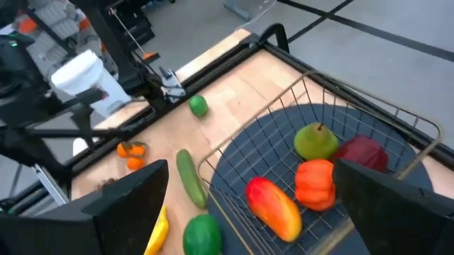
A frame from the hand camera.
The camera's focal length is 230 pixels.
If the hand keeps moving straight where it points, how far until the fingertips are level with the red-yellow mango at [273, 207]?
20.0 cm
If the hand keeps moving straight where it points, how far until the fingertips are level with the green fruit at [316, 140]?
26.0 cm
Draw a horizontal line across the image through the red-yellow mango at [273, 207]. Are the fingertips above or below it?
above
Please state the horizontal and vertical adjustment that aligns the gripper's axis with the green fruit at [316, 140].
13.9 cm right, 9.9 cm down
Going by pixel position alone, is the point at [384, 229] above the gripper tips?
no
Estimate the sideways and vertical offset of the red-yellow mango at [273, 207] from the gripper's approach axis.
6.1 cm right, 18.9 cm down
